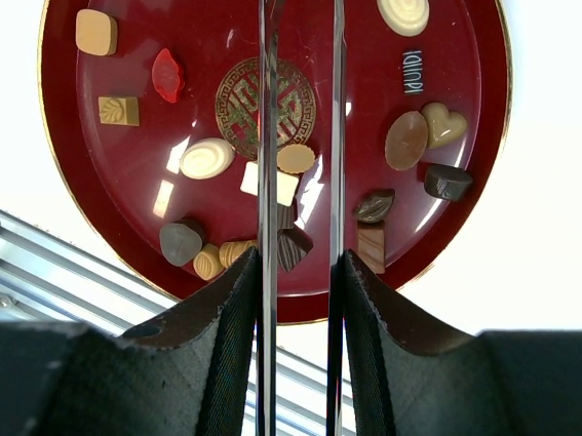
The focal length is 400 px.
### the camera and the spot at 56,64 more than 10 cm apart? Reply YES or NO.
YES

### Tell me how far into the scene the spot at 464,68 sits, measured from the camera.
Around 24.1 cm

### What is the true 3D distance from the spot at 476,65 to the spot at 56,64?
Around 27.5 cm

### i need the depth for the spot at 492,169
Around 23.3 cm

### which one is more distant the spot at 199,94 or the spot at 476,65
The spot at 199,94

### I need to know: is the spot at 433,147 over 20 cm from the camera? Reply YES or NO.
YES

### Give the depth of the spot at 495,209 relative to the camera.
Around 26.6 cm

